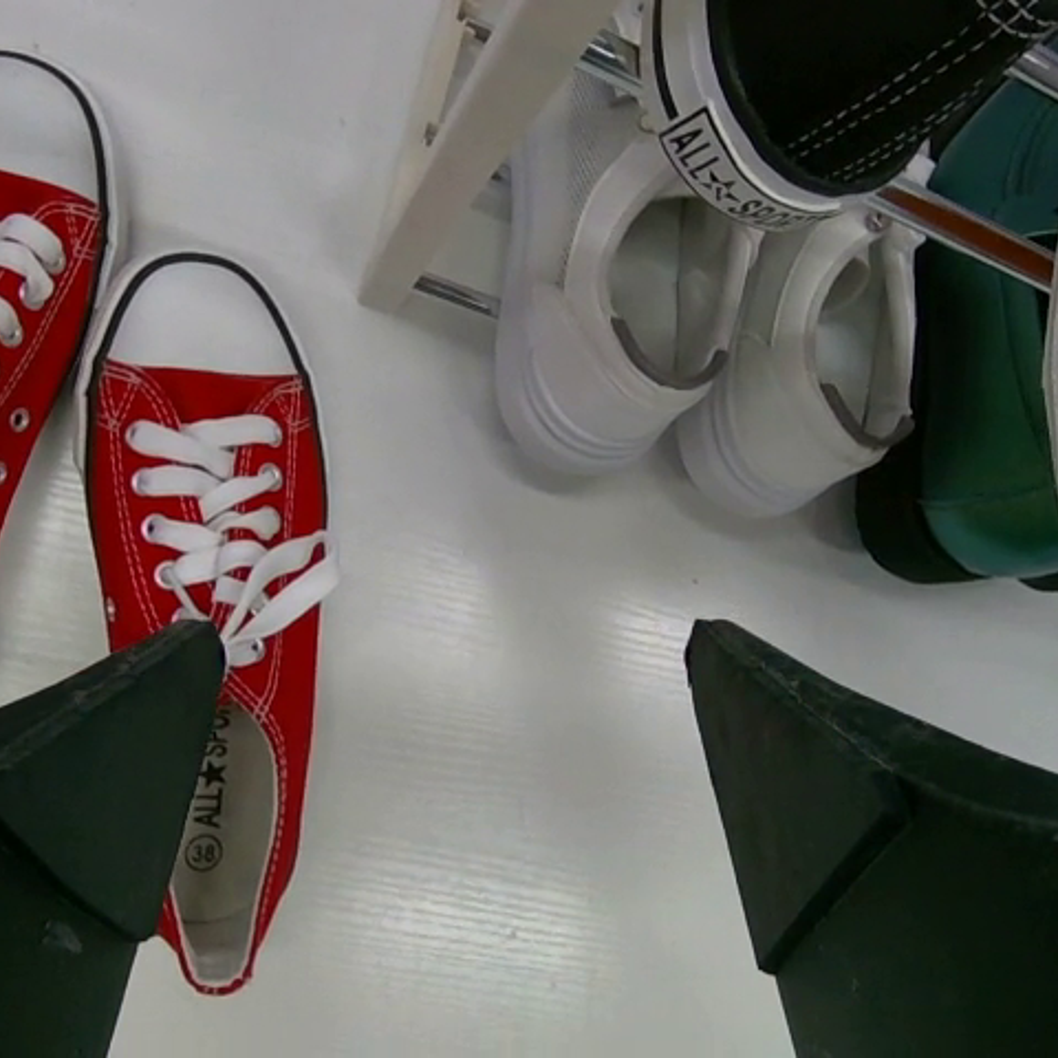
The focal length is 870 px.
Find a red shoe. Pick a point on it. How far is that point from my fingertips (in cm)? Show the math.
Where the fingertips would meet: pixel (453, 635), depth ≈ 14.9 cm
Red shoe: pixel (199, 417), depth ≈ 29.2 cm
Ahead = object depth - fingertip depth = 29.2 - 14.9 = 14.3 cm
Right of the fingertips ≈ -9.2 cm
Down from the fingertips ≈ -5.8 cm
Distance = √(ahead² + right² + down²) = √(14.3² + (-9.2)² + (-5.8)²) = 18.0 cm
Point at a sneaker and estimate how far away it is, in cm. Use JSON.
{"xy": [609, 197], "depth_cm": 29.6}
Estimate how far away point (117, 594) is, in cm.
28.2
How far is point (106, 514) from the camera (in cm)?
28.6
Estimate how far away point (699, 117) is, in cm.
16.9
